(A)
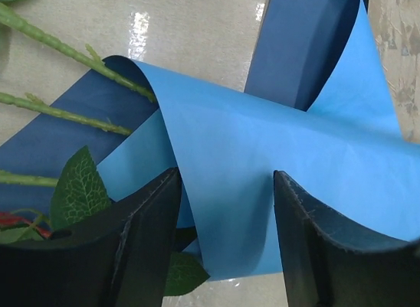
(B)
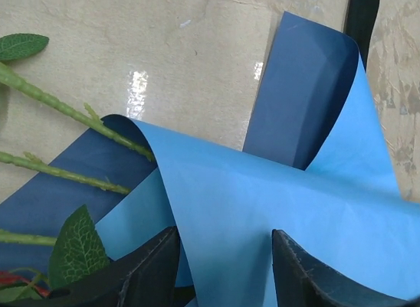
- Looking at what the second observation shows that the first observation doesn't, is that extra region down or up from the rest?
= up
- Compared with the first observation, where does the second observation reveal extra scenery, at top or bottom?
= top
